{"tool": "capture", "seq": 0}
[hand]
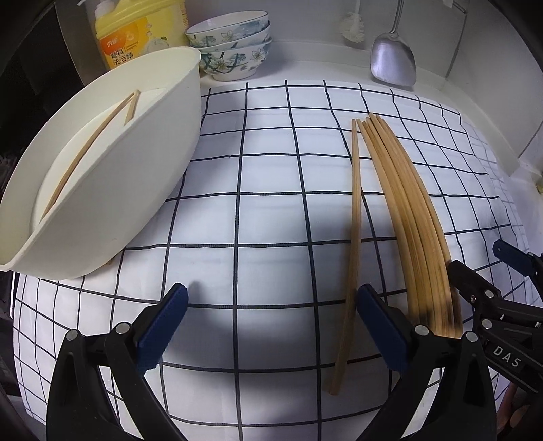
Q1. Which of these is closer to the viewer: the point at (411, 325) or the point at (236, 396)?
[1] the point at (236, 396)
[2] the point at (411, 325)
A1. 2

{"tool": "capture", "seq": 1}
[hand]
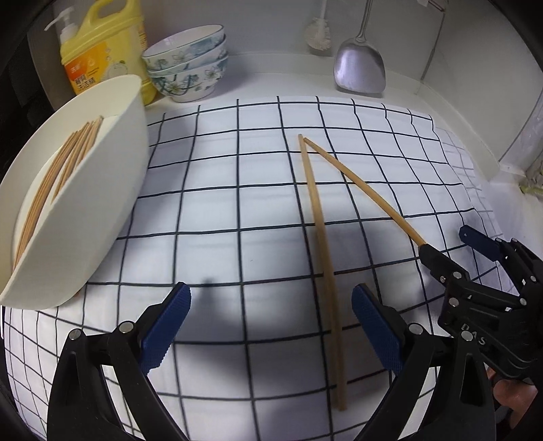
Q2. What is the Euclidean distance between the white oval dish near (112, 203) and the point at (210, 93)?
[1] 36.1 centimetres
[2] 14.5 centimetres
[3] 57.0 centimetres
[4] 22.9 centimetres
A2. 4

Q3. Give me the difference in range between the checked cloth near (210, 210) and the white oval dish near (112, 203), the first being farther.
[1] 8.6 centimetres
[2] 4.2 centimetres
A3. 2

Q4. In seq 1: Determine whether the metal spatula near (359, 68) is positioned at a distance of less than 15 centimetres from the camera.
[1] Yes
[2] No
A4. 2

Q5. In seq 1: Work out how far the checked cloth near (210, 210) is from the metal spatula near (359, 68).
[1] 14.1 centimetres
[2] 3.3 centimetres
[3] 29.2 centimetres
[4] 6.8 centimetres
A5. 3

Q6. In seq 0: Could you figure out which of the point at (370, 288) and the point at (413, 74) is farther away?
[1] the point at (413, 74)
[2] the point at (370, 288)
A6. 1

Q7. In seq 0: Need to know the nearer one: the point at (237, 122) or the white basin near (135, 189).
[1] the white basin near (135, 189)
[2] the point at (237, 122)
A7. 1

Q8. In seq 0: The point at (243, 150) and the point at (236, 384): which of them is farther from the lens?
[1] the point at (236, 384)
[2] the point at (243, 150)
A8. 2

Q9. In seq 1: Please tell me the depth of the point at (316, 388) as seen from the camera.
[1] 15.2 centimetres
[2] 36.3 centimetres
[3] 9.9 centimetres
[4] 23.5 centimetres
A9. 3

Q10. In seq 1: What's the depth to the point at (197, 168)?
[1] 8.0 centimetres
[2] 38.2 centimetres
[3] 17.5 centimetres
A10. 3

